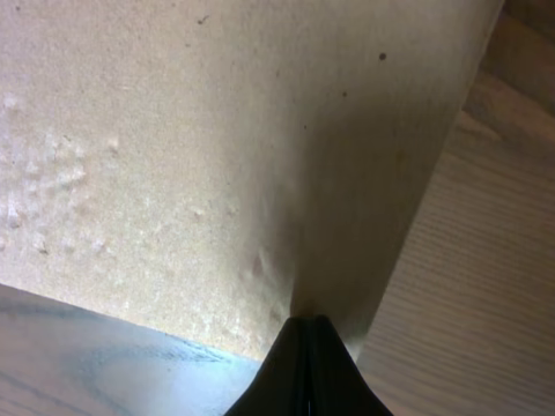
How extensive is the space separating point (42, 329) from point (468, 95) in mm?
275

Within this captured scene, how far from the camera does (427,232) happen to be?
194mm

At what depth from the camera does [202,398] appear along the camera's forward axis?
0.243 meters

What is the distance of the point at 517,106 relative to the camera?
17.1cm

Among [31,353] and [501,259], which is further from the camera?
[31,353]

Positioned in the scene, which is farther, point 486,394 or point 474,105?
point 486,394

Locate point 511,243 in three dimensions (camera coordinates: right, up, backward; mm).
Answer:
(126, -19, -191)

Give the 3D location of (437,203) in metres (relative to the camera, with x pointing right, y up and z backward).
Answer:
(0.084, 0.002, -0.189)

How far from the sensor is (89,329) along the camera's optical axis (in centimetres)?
23.6

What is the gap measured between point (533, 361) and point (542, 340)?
0.049 ft

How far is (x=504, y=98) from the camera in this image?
171 mm

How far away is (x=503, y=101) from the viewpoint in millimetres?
171

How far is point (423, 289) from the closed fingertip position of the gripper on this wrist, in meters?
0.133

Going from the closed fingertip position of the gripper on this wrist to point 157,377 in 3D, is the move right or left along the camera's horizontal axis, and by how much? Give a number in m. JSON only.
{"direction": "left", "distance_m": 0.082}

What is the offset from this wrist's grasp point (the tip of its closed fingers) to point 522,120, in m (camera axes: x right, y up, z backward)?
(0.111, 0.077, -0.078)

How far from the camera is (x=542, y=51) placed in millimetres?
162

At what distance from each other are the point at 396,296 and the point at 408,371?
0.052 m

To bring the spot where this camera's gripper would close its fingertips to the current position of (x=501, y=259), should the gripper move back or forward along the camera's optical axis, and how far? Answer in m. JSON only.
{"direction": "forward", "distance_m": 0.099}

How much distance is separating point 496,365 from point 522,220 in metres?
0.093

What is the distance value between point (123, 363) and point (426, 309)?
18.7 cm

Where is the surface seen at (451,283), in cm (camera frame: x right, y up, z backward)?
(9.7, -4.2, -20.1)

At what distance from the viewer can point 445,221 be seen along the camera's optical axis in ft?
0.628

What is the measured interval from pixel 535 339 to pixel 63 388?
0.294 m

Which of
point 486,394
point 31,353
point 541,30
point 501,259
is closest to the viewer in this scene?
point 541,30

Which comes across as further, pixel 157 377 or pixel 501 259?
pixel 157 377

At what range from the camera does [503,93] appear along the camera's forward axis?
170mm

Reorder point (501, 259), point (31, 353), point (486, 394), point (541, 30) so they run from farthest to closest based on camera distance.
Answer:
point (31, 353), point (486, 394), point (501, 259), point (541, 30)
